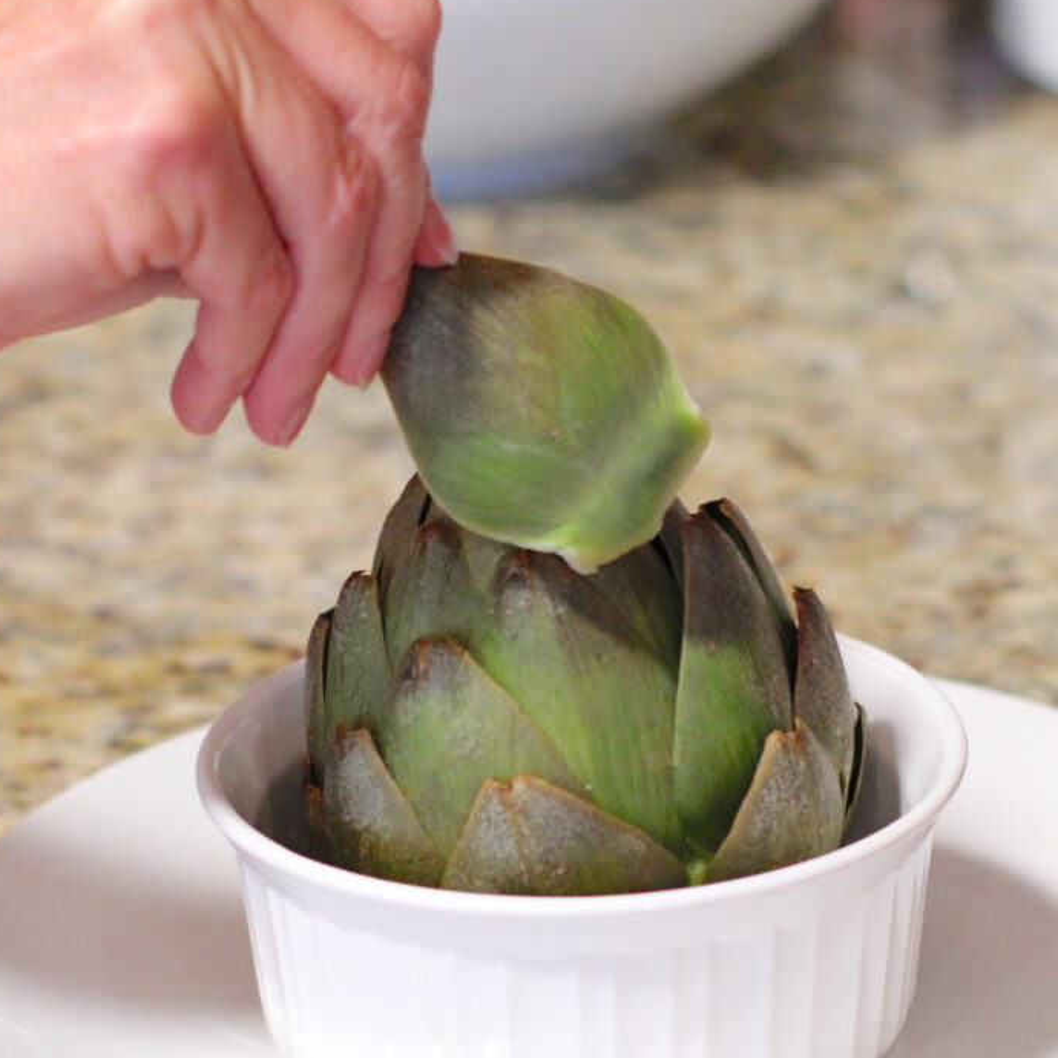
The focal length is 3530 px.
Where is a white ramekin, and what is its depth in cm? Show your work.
Position in the image: (589, 965)
Endpoints: (262, 977), (916, 940)
Apparent size = √((916 − 262)² + (977 − 940)²) = 655 px
Physical size ≈ 11.3 cm
Depth = focal length × physical size ÷ apparent size = 3530 × 11.3 ÷ 655 = 60.9 cm
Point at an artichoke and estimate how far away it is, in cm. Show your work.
Position in the image: (577, 713)
Endpoints: (307, 709), (859, 718)
Apparent size = √((859 − 307)² + (718 − 709)²) = 552 px
Physical size ≈ 9.7 cm
Depth = focal length × physical size ÷ apparent size = 3530 × 9.7 ÷ 552 = 62.0 cm
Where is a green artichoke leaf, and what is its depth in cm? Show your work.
Position in the image: (724, 681)
Endpoints: (712, 853), (721, 523)
Apparent size = √((721 − 712)² + (853 − 523)²) = 330 px
Physical size ≈ 5.8 cm
Depth = focal length × physical size ÷ apparent size = 3530 × 5.8 ÷ 330 = 62.0 cm
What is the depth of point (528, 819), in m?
0.604
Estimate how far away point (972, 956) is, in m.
0.671
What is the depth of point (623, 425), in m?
0.596
